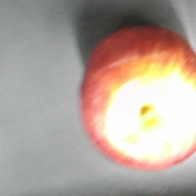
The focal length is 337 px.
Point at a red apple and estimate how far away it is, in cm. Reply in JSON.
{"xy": [146, 96], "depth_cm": 16.5}
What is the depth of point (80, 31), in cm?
22.5
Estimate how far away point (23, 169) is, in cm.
26.0
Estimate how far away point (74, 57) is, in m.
0.230
